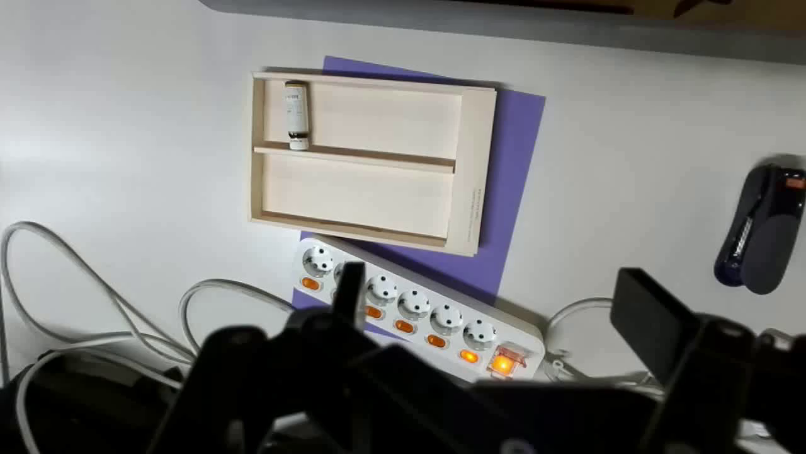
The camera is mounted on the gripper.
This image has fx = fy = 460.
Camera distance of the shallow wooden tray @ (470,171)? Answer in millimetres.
523 mm
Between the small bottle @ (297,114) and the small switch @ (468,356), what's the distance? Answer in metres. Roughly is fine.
0.35 m
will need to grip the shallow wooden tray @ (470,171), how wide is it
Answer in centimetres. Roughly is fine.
19 cm
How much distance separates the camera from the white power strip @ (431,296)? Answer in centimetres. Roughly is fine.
53 cm
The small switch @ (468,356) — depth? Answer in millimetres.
545 mm
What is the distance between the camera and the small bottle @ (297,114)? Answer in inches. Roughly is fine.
21 in
